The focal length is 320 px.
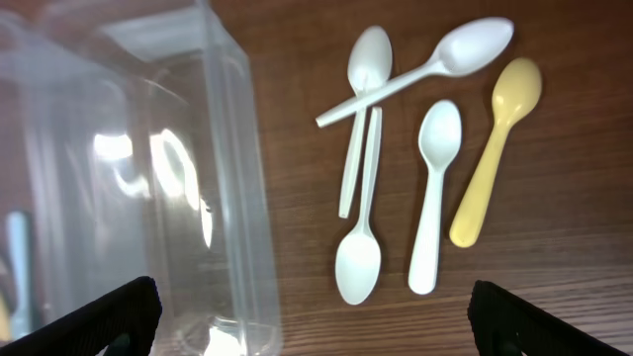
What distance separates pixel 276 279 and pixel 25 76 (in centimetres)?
34.7

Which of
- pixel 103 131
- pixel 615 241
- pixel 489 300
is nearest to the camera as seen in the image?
pixel 489 300

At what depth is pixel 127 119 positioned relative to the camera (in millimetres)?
322

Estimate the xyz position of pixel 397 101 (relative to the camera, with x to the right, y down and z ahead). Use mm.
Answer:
(72, -65, 277)

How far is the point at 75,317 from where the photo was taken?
6.7cm

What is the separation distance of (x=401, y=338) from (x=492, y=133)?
189 millimetres

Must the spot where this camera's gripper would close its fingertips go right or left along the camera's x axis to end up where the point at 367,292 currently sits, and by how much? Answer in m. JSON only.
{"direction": "right", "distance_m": 0.046}

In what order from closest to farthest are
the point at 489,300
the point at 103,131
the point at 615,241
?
the point at 489,300
the point at 615,241
the point at 103,131

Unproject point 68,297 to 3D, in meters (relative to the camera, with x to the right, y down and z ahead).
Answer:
(-0.258, 0.127, 0.334)

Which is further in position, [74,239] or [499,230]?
[74,239]

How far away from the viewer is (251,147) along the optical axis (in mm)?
299

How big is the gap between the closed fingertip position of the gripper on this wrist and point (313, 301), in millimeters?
209

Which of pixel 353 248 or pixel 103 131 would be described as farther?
pixel 103 131

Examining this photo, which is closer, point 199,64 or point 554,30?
point 554,30

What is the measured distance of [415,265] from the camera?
0.876ft

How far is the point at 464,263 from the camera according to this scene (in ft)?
0.875

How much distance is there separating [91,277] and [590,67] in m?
0.494

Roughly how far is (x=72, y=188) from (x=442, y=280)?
37.5 cm

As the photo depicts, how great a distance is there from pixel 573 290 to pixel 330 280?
194 mm

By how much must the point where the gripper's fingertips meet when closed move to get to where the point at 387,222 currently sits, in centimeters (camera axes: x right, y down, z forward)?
(6.4, 0.5, 18.3)

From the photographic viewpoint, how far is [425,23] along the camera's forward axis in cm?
27.2

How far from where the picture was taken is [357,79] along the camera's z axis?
0.907ft

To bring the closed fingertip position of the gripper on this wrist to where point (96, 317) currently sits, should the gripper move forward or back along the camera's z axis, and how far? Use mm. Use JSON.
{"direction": "back", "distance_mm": 26}

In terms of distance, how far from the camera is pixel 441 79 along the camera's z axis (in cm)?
27.0

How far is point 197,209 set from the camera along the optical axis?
307 mm

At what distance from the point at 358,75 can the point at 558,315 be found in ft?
0.834

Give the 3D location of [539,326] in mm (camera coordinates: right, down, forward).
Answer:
(47, 31, 67)
